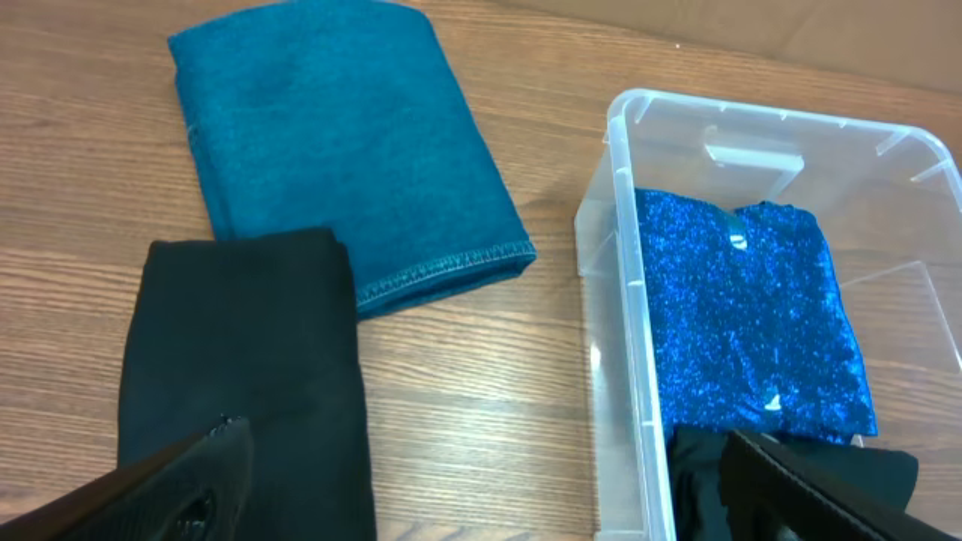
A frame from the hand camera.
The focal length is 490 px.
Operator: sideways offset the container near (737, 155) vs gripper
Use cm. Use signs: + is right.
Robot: 20.4
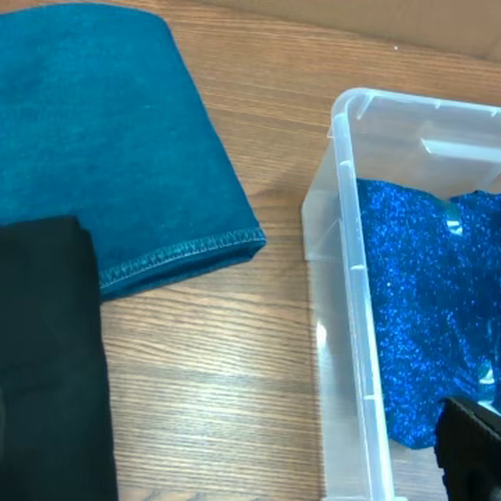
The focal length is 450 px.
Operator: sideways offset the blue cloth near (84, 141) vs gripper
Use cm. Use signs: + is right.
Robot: -11.5
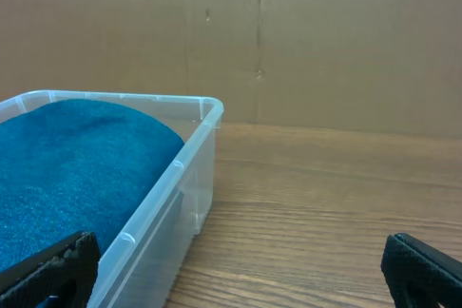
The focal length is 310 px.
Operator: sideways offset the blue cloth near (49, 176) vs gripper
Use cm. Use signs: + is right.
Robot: -14.0
